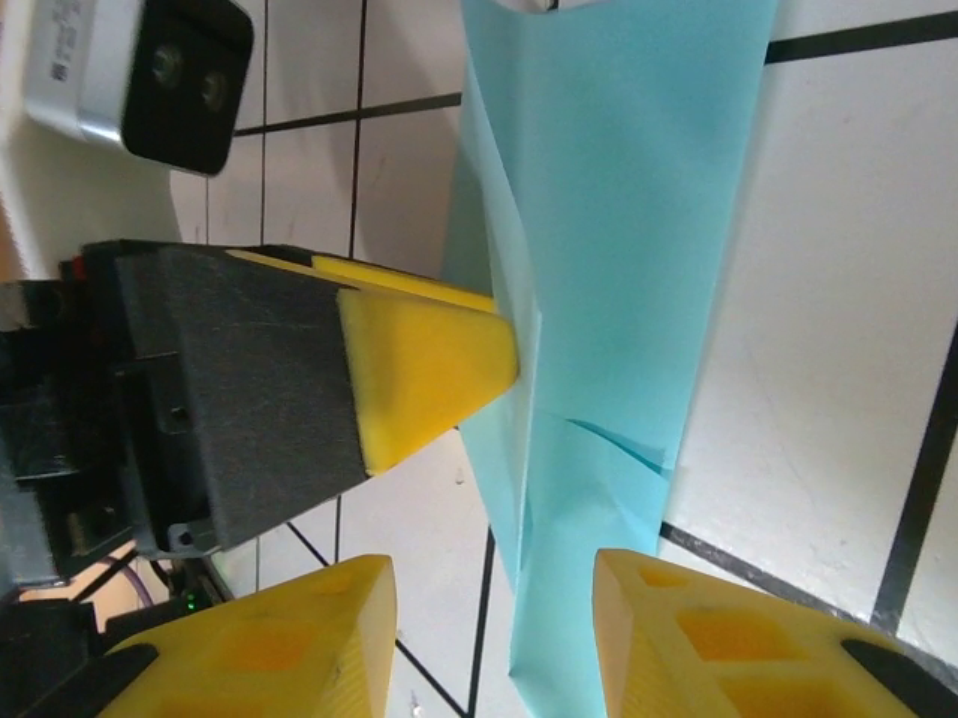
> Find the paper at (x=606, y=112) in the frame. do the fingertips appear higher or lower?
Lower.
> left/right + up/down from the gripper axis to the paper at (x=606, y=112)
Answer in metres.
0.028 m to the right and 0.064 m up.
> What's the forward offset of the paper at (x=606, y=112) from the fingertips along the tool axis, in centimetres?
8.3 cm.
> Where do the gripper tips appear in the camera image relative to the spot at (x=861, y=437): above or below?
Below.
